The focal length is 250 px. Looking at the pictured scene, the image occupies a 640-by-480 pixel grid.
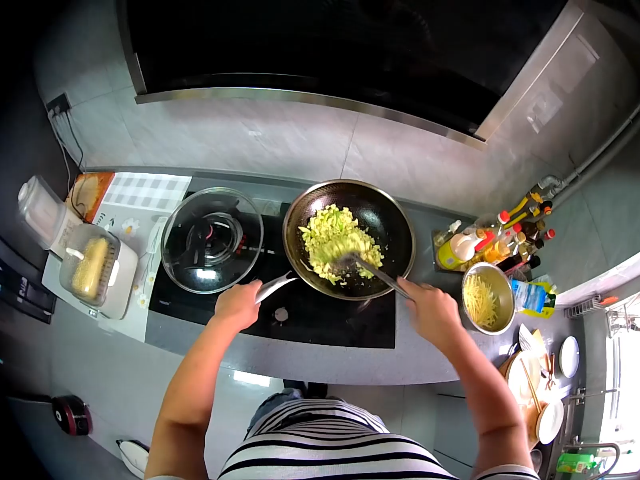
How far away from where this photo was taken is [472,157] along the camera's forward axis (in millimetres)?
594

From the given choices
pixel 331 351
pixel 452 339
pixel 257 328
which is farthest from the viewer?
pixel 257 328

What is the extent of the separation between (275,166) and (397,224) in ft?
1.414

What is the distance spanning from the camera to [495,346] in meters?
0.641

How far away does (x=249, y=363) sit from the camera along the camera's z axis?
572 mm

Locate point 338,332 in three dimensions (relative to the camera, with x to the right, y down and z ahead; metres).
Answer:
(0.046, 0.253, 0.642)

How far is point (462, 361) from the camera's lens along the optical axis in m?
0.293

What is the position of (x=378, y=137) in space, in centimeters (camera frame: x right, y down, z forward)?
(15.0, -27.7, 61.0)

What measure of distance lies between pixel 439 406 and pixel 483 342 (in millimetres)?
833

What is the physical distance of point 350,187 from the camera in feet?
2.228

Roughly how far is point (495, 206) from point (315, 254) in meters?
0.725

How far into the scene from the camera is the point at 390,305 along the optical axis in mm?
652

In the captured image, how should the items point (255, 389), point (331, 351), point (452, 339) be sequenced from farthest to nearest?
point (255, 389) → point (331, 351) → point (452, 339)

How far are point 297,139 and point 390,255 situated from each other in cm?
41.5

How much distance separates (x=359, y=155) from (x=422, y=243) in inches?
14.95

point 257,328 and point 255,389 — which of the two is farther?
point 255,389

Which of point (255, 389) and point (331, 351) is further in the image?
point (255, 389)

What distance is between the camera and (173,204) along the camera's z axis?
29.95 inches

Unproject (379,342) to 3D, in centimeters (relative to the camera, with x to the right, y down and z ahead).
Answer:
(15.9, 28.5, 62.9)

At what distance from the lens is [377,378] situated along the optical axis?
0.596 meters

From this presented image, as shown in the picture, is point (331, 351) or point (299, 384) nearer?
point (331, 351)

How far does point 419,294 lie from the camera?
1.234 feet

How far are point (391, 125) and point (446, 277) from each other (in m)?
0.559
